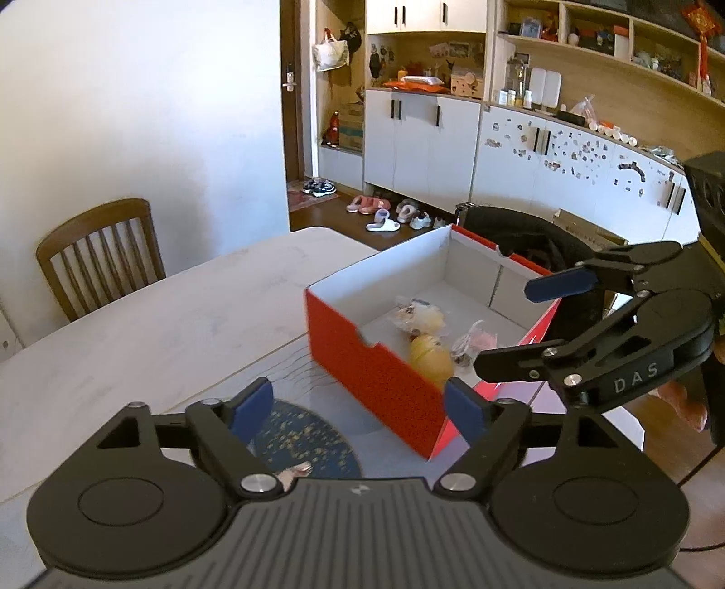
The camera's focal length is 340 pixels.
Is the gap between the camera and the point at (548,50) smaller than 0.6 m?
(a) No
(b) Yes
(a) No
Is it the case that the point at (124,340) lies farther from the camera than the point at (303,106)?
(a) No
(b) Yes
(a) No
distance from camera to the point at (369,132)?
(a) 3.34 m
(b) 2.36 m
(b) 2.36 m
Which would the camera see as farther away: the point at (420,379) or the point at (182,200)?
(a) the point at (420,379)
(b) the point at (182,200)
(b) the point at (182,200)
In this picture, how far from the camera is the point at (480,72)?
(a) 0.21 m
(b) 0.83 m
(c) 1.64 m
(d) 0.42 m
(c) 1.64 m
